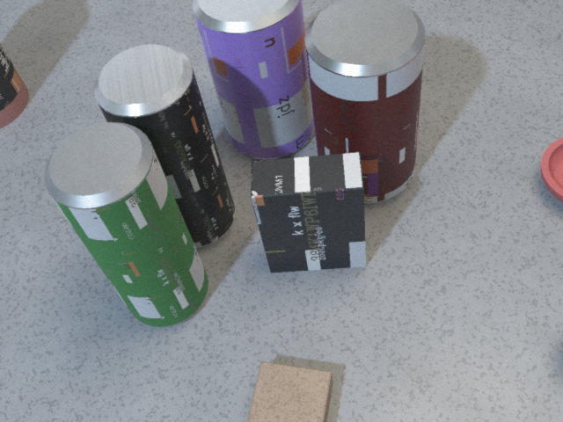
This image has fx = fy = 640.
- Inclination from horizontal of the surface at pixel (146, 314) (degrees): 90
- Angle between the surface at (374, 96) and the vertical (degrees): 0
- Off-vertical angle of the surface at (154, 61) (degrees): 90
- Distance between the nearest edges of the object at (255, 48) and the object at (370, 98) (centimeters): 1.5
